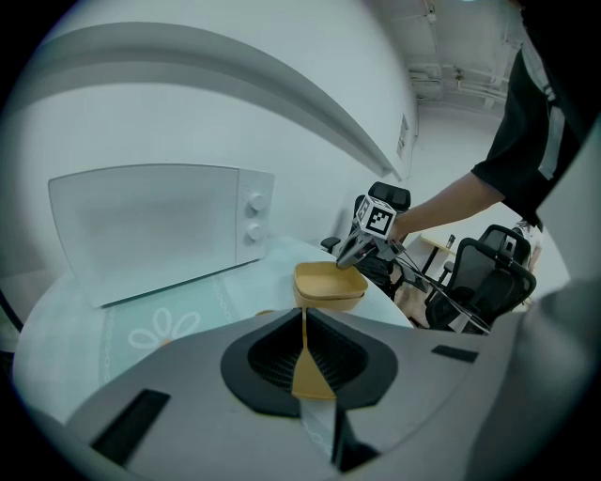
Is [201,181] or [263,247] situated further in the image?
[263,247]

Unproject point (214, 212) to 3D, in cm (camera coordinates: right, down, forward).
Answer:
(-17.9, -5.6, 25.8)

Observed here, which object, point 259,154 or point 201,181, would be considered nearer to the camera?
point 201,181

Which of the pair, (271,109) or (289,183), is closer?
(271,109)

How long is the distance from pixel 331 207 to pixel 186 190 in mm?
1088

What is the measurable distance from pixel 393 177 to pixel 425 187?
63.8 centimetres

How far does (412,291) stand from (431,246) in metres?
0.857

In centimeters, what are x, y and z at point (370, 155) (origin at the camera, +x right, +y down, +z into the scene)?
(71.2, -89.7, 128.6)

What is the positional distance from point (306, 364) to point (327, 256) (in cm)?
39.1

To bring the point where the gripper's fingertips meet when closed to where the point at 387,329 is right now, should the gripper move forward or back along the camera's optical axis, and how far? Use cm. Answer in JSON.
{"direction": "back", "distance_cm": 4.3}

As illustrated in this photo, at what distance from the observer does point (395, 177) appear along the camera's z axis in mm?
1861

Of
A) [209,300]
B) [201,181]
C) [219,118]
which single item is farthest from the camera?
[219,118]

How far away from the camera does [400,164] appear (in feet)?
5.301

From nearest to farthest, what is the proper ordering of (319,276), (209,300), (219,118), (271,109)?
(209,300) < (319,276) < (219,118) < (271,109)

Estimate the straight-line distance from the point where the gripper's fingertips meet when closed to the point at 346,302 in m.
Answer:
0.218

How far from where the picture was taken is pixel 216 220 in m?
0.266

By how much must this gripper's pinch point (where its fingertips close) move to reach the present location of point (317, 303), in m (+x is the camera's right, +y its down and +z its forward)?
(0.023, 0.078, 0.166)

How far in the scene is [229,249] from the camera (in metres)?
0.319

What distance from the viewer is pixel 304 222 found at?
1.029m

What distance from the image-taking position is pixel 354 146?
3.461 feet

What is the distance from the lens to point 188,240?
0.235 meters

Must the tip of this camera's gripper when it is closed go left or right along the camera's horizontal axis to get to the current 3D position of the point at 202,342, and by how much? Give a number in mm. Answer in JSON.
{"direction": "left", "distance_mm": 60}

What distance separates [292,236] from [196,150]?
0.743 m

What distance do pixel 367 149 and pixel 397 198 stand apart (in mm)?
591

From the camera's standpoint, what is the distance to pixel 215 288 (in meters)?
0.283

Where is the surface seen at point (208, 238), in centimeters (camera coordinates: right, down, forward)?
(-19.9, -0.4, 26.9)

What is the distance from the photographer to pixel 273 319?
0.283 feet
